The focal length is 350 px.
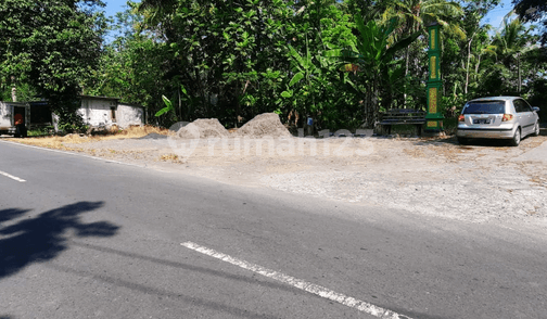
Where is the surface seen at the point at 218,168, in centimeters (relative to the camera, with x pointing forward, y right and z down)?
(932, -146, 23)

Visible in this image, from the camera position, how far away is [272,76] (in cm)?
1867

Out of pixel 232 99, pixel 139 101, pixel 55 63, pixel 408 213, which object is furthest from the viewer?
pixel 139 101

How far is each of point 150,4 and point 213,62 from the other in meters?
5.30

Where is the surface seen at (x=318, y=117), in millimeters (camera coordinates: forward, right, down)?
(20067, 2589, -2441)

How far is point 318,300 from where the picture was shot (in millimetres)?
2746

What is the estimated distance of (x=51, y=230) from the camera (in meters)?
4.26

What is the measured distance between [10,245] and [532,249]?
5590mm

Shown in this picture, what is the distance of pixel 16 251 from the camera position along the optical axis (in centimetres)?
366

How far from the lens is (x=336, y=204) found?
18.4 ft

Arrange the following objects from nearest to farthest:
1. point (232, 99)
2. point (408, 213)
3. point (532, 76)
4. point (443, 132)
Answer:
1. point (408, 213)
2. point (443, 132)
3. point (232, 99)
4. point (532, 76)

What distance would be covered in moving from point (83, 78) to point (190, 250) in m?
20.5

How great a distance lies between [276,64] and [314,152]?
1035 centimetres

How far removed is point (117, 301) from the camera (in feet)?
8.91

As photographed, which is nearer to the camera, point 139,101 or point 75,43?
point 75,43

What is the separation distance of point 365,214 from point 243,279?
2564 millimetres

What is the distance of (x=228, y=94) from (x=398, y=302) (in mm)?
22141

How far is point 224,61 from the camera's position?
19155 mm

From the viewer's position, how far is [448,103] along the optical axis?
84.0ft

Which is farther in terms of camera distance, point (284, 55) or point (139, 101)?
point (139, 101)

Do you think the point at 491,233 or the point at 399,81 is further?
the point at 399,81

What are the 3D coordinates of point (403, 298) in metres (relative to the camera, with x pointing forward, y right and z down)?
(2.77, 1.00, 1.07)

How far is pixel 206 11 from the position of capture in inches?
742
